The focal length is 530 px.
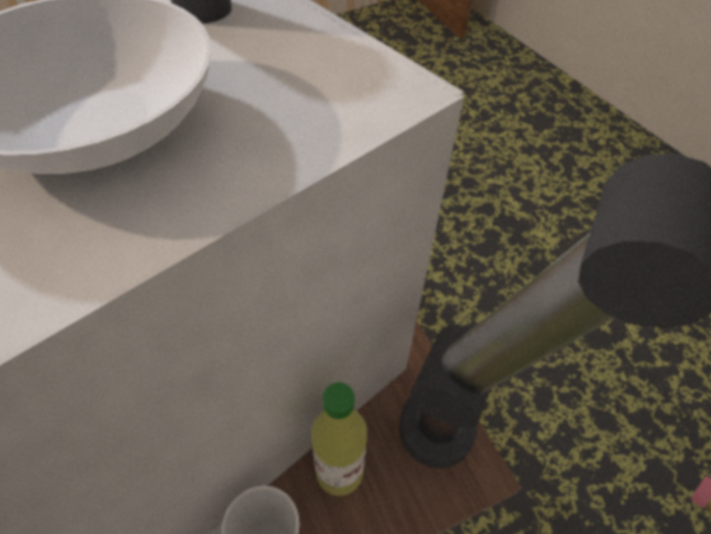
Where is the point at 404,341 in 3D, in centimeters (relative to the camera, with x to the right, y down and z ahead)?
(6.3, 9.6, 68.2)

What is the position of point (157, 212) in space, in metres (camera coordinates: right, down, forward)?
(-0.122, -0.034, 0.323)

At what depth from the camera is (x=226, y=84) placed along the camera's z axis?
15.91 inches

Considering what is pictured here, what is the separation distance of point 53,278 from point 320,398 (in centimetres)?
36.5

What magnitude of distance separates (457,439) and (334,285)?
33.6cm

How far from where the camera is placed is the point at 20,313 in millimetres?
277

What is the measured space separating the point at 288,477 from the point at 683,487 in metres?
1.36

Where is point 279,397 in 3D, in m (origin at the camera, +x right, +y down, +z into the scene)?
(-0.074, 0.128, 0.521)

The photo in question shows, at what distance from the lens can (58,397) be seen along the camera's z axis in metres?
0.30

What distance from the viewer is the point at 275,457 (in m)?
0.62

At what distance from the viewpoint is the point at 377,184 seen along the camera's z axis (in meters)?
0.40

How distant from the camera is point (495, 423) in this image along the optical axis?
161.4 centimetres

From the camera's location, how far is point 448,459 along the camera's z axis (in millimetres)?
661

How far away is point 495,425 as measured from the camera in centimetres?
161.1

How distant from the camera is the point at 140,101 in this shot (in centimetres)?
38.3

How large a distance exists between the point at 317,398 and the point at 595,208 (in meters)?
1.92
